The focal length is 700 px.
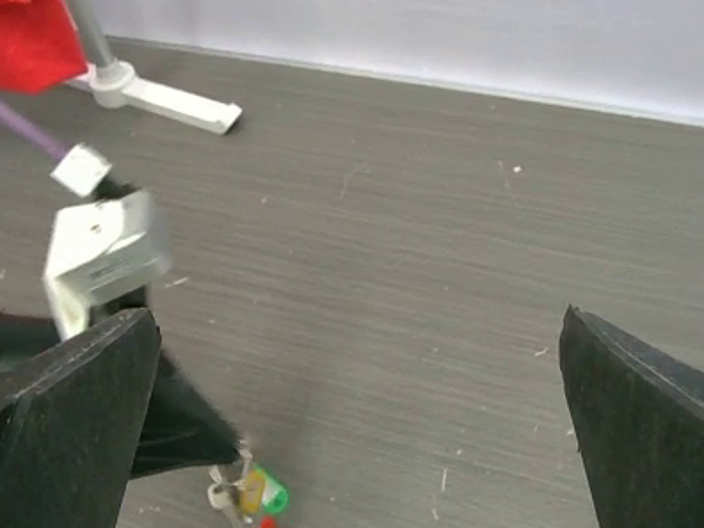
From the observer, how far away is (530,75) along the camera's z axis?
0.769m

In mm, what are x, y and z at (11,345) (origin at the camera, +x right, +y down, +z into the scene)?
(-155, 37, 321)

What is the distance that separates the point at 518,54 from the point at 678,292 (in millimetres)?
314

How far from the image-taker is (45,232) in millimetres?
731

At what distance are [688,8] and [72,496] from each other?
0.711 meters

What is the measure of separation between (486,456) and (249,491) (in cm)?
19.3

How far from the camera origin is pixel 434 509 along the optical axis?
0.520 metres

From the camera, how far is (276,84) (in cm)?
83.1

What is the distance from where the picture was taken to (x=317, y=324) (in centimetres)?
62.6

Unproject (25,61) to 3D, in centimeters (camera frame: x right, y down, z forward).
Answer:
(-30.2, -18.8, 64.3)

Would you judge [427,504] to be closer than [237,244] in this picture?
Yes

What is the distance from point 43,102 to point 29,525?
86.7cm

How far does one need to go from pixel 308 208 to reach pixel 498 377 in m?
0.259

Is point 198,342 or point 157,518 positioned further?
point 198,342

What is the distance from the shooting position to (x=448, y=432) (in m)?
0.554

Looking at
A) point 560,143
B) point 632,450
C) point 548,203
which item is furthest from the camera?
point 560,143

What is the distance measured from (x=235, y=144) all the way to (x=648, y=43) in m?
0.447

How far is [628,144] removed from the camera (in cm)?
71.2

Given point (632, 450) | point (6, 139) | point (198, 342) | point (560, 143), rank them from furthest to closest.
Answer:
point (6, 139) → point (560, 143) → point (198, 342) → point (632, 450)

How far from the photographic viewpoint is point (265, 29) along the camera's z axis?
85.0cm

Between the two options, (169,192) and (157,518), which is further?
(169,192)

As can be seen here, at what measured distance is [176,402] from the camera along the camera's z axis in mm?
367

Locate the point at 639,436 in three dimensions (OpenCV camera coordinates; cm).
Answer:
(4.5, 2.7, 10.8)
